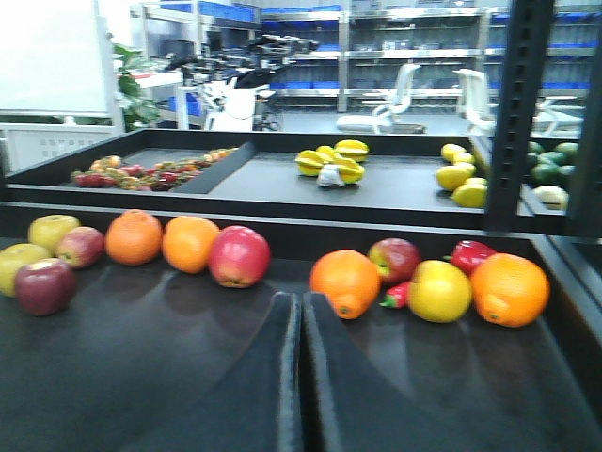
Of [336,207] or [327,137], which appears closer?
[336,207]

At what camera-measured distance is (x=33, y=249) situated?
73.2 cm

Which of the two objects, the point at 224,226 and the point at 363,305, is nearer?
the point at 363,305

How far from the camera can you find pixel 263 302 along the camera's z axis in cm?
69.5

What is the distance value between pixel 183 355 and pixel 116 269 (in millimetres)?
296

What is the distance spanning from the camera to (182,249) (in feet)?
2.453

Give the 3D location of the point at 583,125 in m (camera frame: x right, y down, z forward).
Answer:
(0.438, -0.132, 0.719)

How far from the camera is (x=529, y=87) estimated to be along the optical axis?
69.1 cm

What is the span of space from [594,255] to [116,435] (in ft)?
2.269

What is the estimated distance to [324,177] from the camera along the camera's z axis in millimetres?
1217

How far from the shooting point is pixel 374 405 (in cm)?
7.0

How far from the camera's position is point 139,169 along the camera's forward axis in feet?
4.381

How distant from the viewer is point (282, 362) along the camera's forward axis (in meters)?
0.083

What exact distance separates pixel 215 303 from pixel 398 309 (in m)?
0.267

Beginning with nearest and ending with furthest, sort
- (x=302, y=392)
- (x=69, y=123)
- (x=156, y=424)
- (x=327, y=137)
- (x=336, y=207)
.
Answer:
(x=302, y=392) < (x=156, y=424) < (x=336, y=207) < (x=327, y=137) < (x=69, y=123)

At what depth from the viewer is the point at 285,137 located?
1.582 m

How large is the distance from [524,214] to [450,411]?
470 mm

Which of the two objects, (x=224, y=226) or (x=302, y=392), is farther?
(x=224, y=226)

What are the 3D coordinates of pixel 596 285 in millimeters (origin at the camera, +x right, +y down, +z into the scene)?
(377, 93, 592)

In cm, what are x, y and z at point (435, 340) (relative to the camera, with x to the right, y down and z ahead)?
(17.8, 16.5, 60.2)

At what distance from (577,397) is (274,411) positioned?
1.816ft

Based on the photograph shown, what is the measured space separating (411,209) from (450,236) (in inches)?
4.99

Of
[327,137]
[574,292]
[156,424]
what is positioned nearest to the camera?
[156,424]
